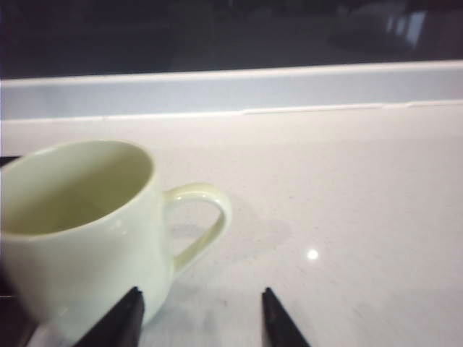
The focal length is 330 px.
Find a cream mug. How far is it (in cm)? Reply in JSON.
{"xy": [84, 238], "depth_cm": 13.0}
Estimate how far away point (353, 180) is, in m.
0.317
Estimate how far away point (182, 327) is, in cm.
19.5
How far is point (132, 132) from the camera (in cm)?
42.2
